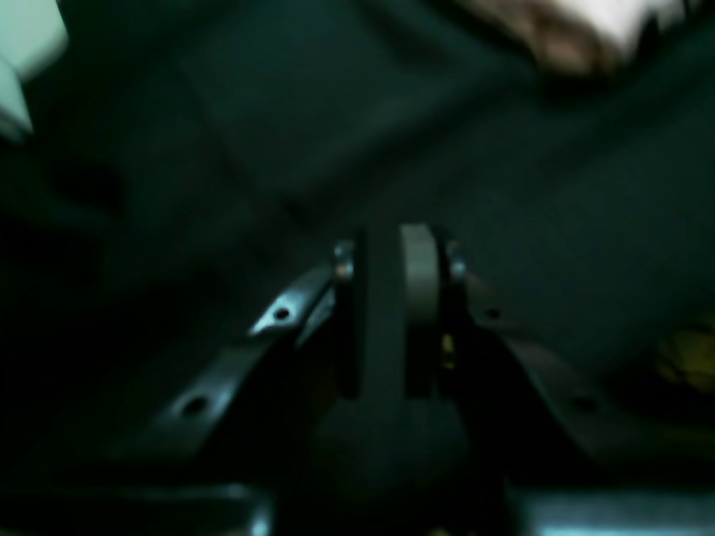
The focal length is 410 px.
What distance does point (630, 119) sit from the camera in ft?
0.674

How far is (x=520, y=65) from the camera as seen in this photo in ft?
0.734

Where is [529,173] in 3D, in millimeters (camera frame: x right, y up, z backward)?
(92, 51, -209)

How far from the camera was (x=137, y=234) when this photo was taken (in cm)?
25.3

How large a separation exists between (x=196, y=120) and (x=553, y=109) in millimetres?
216

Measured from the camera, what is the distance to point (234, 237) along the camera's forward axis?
0.765 feet

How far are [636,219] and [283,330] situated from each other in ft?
0.634

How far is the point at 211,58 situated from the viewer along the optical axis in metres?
0.278

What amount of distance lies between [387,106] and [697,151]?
0.165m

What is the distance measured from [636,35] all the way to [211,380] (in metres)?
0.256

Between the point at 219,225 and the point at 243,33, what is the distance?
0.137 meters

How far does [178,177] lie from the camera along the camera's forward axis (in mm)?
257

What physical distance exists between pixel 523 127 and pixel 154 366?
0.780ft

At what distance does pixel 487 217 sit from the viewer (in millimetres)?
214

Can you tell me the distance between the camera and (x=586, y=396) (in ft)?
0.195

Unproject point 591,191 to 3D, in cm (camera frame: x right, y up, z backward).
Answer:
(12.3, 4.0, -20.3)

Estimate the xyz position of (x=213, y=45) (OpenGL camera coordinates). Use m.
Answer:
(-0.096, 0.149, -0.281)

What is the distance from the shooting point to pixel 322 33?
0.848 ft
